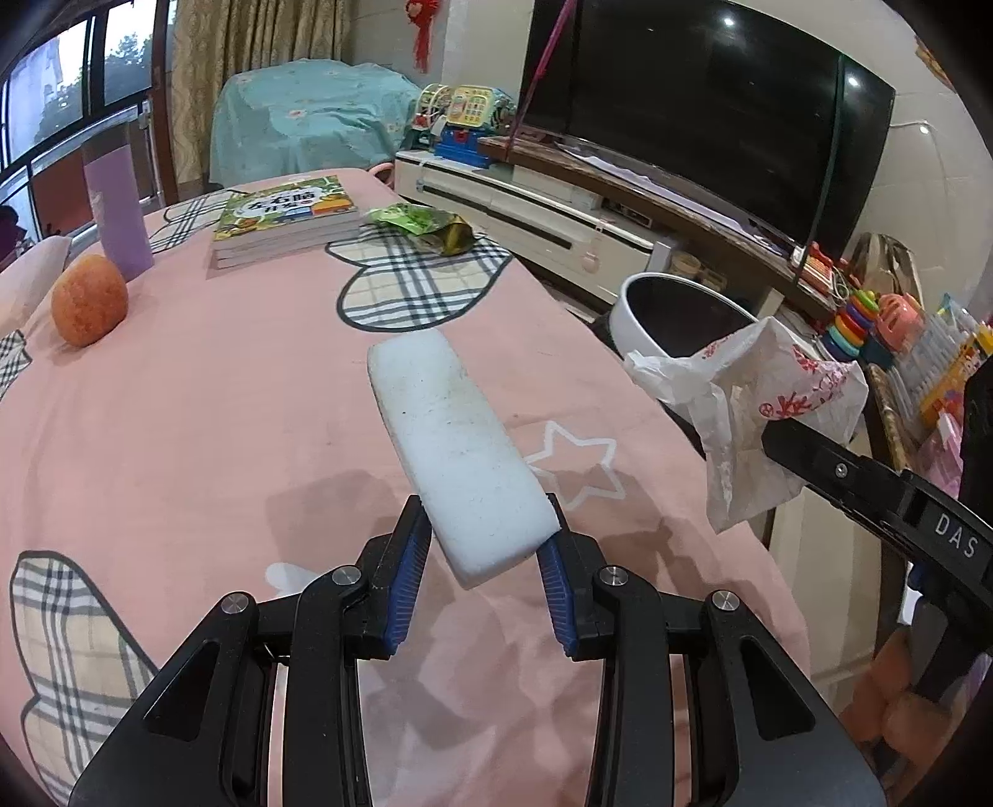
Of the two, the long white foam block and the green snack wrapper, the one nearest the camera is the long white foam block.
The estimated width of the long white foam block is 28 mm.
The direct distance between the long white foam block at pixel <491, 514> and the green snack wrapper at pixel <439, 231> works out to 300 mm.
